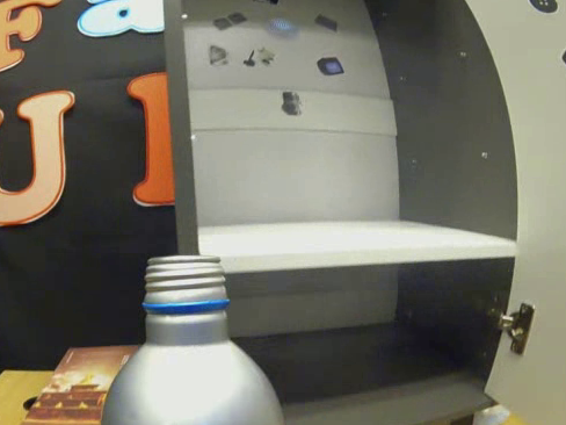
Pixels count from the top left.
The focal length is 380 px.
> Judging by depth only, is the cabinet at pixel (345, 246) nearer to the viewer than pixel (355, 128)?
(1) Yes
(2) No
1
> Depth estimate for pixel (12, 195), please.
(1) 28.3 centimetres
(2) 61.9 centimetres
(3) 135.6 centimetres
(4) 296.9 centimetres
2
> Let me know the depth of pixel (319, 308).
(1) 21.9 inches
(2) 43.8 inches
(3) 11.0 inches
1
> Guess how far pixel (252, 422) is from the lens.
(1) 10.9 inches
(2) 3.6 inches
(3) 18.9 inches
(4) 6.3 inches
2
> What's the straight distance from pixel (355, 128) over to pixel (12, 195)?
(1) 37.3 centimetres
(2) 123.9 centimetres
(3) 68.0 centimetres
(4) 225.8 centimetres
3
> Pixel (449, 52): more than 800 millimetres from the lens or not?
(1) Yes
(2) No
2
